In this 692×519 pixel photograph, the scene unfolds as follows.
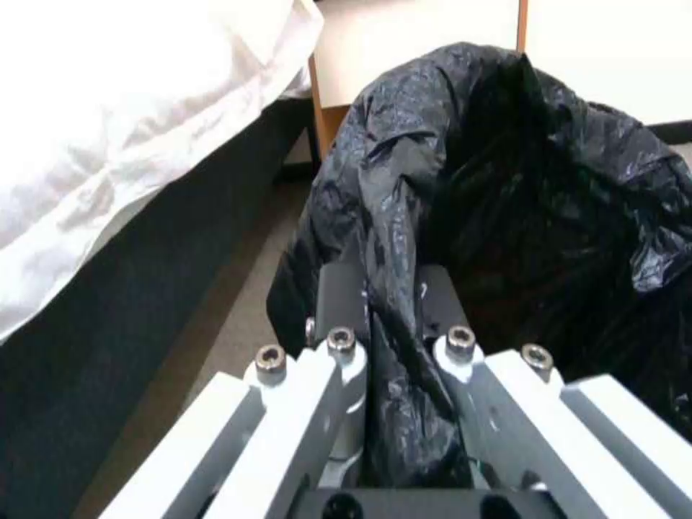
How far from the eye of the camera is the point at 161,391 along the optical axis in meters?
0.654

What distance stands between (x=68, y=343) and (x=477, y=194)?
336mm

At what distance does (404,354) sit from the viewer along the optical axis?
99 millimetres

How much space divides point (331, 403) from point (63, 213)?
26.3 centimetres

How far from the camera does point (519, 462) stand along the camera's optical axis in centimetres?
7.6

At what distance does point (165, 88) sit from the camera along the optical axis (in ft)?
1.047

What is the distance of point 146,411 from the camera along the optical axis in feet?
2.054

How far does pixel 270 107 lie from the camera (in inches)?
27.66

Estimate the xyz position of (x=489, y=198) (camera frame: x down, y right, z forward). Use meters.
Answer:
(-0.023, 0.073, 0.179)

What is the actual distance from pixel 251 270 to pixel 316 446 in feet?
2.745

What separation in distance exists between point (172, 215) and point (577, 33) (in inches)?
39.54

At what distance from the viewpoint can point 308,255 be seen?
0.150 metres

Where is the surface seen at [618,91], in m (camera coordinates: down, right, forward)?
(-0.332, 0.723, 0.928)

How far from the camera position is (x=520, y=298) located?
198mm

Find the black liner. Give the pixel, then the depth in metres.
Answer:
(505, 181), 0.177 metres

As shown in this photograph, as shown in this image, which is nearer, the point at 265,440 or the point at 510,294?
the point at 265,440

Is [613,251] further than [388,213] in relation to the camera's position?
Yes

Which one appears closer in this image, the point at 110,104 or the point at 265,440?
the point at 265,440
